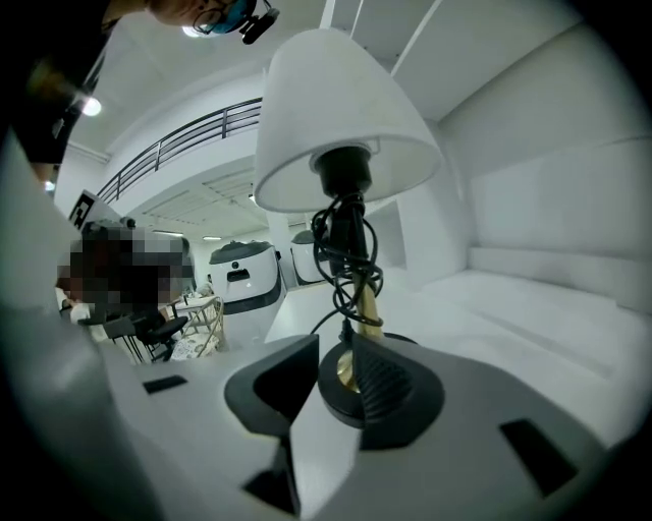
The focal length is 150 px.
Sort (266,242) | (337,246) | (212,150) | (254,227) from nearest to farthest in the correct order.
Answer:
(337,246) → (266,242) → (212,150) → (254,227)

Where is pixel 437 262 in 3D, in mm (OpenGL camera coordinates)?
(295, -9, -366)

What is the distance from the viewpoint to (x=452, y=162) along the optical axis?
0.34m

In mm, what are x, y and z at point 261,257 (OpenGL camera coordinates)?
(-509, 5, -1105)

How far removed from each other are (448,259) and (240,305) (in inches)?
48.66

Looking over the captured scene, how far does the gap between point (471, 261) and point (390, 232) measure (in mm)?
323

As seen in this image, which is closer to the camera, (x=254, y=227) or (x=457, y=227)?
(x=457, y=227)

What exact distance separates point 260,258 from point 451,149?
1221 millimetres

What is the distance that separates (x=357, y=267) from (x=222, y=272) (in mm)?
1171

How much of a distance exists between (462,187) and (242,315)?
54.92 inches

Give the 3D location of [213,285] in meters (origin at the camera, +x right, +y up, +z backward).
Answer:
(-0.867, -0.203, -0.990)

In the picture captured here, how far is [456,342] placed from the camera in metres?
0.16

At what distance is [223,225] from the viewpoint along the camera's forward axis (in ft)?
15.52

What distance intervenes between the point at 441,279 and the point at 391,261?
0.879 feet

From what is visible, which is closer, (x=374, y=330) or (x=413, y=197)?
(x=374, y=330)

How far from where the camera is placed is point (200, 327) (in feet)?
6.53

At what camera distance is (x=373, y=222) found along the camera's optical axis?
60.6 centimetres

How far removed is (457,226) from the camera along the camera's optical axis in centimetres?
36.3

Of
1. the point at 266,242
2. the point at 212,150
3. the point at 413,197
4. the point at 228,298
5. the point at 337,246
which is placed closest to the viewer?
the point at 337,246

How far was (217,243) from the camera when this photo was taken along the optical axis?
5.28 m

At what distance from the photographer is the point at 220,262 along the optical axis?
3.234 ft

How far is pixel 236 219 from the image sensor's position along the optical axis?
450.6 centimetres

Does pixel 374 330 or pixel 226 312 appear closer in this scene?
pixel 374 330
